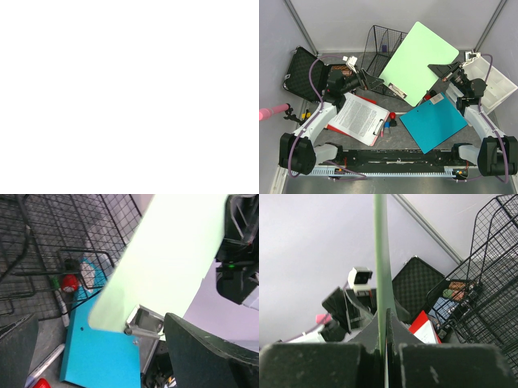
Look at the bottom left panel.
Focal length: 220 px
- Sideways, where's the clip at 144,322 compared to the fingertips (mm)?
= right by 39
- Tell me the along-axis distance from the gripper's tips to the clip at 144,322. Answer in mm.
= 23
